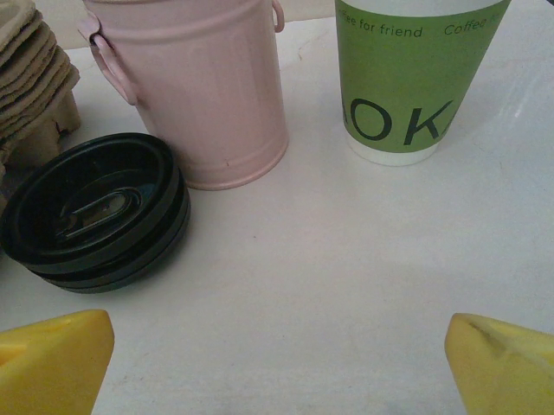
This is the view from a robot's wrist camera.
Prompt: Where along the depth axis is the cup at column 410, row 54, counting from the camera?
1. 249 mm
2. 152 mm
3. 93 mm
Response: 2

Prompt: Estimate the distance between the fingertips and the black lid.
1. 277 mm
2. 139 mm
3. 69 mm
Response: 2

Prompt: I need to point straight at the cup at column 410, row 54. How much left/right, how much up/down?
1. right 59 mm, up 66 mm
2. left 59 mm, up 66 mm
3. left 59 mm, down 66 mm
4. right 59 mm, down 66 mm
Response: 1

